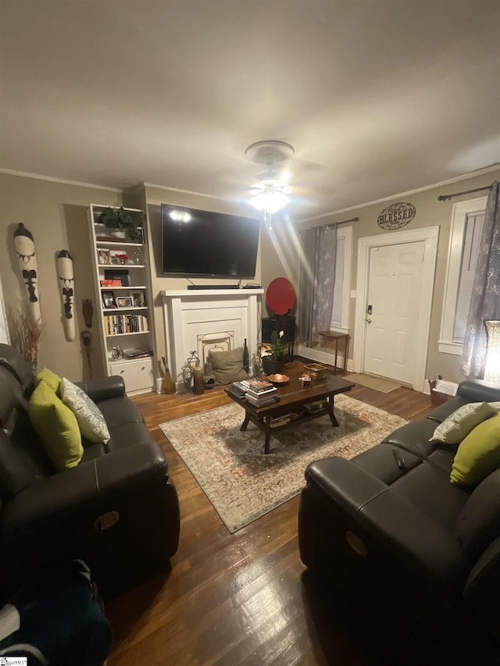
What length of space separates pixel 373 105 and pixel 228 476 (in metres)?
2.68

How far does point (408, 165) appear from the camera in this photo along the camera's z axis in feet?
8.79

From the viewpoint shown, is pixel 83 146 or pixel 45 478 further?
pixel 83 146

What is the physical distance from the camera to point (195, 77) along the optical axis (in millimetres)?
1526

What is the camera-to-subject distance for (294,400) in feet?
7.50

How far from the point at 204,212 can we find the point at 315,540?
3.42 m

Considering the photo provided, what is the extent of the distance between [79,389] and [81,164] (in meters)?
2.22

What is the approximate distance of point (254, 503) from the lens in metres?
1.77

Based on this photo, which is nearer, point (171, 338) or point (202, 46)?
point (202, 46)

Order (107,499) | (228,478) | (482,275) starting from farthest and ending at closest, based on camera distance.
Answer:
(482,275) > (228,478) > (107,499)

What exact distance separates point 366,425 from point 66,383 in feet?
8.34

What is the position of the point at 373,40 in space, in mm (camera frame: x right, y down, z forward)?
(587, -1385, 1316)

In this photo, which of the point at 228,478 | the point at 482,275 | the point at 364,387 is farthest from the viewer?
the point at 364,387

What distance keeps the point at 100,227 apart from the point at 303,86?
2630 mm

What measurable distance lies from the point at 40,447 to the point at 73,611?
2.52 feet

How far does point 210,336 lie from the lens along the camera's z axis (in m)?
3.81

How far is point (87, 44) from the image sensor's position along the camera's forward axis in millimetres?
1328

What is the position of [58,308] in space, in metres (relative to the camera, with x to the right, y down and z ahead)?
(-2.21, -0.29, 3.21)

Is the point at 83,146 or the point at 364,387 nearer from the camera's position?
the point at 83,146

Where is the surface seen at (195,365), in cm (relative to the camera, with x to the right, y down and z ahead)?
(-69, 40, 351)

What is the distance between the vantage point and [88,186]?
3.21 meters

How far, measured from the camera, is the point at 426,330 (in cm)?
344

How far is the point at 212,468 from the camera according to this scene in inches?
82.6
